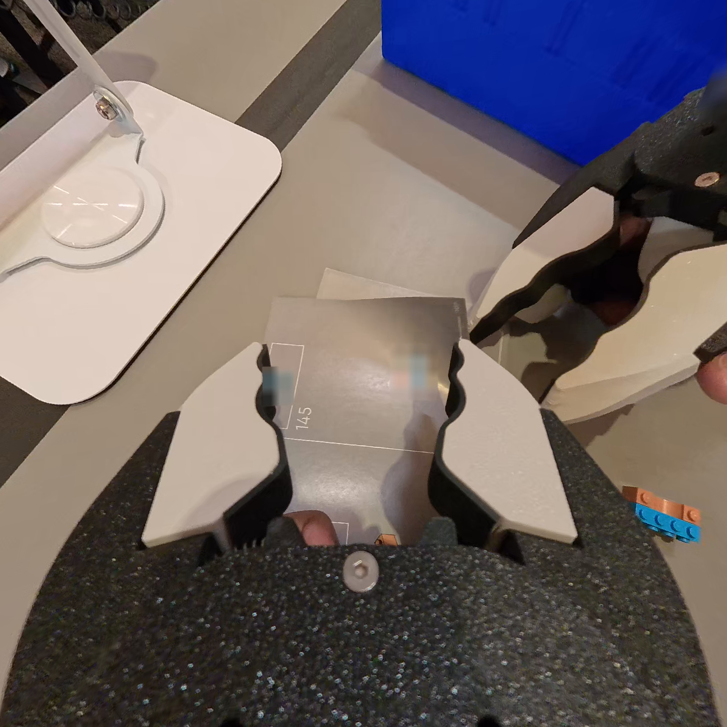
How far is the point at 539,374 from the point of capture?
0.190m

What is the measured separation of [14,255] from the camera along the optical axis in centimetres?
19.2

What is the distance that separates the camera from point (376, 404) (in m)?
0.170

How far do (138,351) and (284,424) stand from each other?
0.106 m

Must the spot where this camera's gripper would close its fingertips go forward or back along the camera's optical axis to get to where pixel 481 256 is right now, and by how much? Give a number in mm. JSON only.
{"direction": "forward", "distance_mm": 68}

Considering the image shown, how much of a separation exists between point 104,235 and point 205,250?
0.203ft

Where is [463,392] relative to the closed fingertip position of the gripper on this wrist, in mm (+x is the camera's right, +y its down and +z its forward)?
(32, 18, -49)

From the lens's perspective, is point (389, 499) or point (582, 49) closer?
point (389, 499)

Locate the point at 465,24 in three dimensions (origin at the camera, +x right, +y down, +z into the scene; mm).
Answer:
(71, -233, 210)

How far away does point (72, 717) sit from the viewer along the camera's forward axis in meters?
0.037

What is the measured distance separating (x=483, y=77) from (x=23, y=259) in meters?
0.341

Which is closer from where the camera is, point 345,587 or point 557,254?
point 345,587

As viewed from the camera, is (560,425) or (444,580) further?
(560,425)

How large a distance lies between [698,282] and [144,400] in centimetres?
25.8

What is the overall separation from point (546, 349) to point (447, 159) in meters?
0.163

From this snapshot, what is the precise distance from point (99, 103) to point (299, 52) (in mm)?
166

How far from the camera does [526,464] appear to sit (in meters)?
0.072

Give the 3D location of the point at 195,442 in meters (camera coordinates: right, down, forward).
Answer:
(-0.043, 0.020, 0.078)

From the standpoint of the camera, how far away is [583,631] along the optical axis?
4.3cm

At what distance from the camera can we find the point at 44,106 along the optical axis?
0.780ft

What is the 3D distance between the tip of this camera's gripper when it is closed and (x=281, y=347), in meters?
0.065

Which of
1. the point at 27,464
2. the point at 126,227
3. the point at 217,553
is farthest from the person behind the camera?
the point at 126,227

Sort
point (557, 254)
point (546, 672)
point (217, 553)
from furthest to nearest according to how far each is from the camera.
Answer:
point (557, 254), point (217, 553), point (546, 672)

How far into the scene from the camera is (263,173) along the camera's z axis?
0.728ft

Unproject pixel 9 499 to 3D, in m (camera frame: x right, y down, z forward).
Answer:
(-0.186, 0.071, 0.160)

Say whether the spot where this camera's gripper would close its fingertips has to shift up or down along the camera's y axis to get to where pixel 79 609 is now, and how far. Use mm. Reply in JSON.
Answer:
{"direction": "down", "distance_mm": 49}

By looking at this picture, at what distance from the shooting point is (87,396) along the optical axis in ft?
0.569
